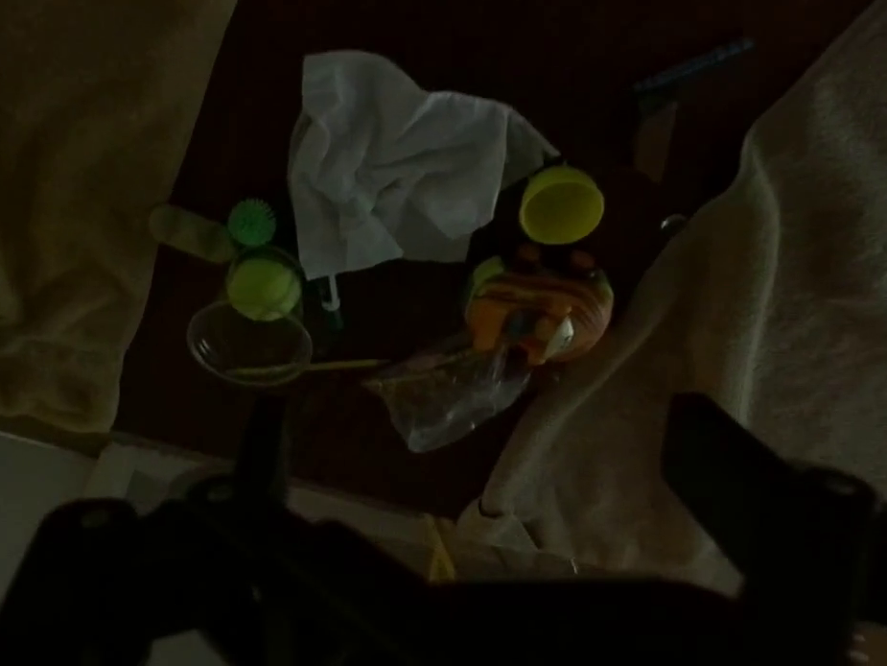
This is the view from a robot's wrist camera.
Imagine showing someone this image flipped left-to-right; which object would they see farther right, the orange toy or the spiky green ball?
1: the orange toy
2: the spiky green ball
2
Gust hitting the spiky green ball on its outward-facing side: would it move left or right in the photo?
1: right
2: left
1
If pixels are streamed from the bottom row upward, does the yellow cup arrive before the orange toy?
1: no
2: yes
1
